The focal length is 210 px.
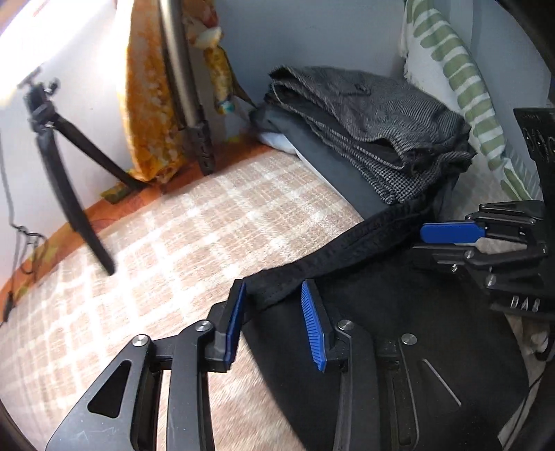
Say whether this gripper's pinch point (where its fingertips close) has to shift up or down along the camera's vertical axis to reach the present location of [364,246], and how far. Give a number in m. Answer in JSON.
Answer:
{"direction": "up", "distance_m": 0.023}

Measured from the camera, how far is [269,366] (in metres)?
0.114

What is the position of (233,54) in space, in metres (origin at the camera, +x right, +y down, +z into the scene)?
(-0.059, -0.253, 0.226)

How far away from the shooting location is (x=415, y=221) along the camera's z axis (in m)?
0.154

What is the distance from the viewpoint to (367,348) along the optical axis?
2.40 inches

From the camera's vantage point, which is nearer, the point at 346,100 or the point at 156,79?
the point at 156,79

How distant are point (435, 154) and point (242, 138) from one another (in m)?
0.277

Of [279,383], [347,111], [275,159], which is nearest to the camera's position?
[279,383]

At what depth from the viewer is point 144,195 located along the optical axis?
0.247 m

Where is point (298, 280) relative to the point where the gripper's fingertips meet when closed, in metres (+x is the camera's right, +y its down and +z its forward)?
(0.016, -0.003, 0.003)

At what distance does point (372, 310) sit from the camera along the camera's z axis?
13.0cm

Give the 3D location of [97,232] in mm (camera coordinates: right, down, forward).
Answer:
(-231, 2, 210)

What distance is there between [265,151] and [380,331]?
26.9 centimetres

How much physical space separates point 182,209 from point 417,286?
24.7cm

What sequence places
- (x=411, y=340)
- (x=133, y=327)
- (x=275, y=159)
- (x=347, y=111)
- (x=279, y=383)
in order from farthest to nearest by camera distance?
(x=275, y=159)
(x=347, y=111)
(x=133, y=327)
(x=279, y=383)
(x=411, y=340)

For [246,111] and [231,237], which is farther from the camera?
[246,111]

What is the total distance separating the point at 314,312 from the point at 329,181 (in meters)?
0.167

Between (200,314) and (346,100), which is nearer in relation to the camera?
(200,314)

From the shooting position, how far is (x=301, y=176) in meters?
0.261

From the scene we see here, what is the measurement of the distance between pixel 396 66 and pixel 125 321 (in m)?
0.796

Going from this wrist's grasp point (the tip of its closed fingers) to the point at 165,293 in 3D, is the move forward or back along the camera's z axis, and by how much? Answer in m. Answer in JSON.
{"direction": "forward", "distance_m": 0.037}

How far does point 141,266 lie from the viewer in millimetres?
183

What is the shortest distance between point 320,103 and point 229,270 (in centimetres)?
19.1

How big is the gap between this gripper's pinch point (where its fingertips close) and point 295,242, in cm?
7.7

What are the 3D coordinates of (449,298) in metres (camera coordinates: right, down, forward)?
(0.144, 0.056, 0.124)

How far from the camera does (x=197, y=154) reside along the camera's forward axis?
9.46 inches

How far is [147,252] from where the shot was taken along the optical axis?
0.194 m
